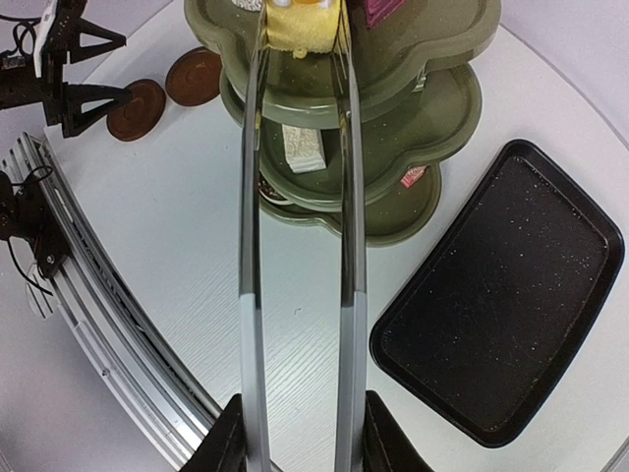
Input: Is the spot at <600, 296> nearer to the camera than the yellow pastry at <305, 25>, or the other way round?
Output: The yellow pastry at <305, 25>.
Input: Please estimate how far the black rectangular tray at <501, 315> lies from the spot at <75, 168>. No need to be exact. Say it as you would aloud.
Output: Six hundred seventy-four millimetres.
Input: I want the one farther from the camera, the spot at <75, 168> or the black rectangular tray at <501, 315>.
Output: The spot at <75, 168>.
Input: Work out how far the spot at <171, 135> is from the camera's viewpoint. No need to be exact. Say it as you would aloud.
Output: Four hundred fifty-four millimetres.
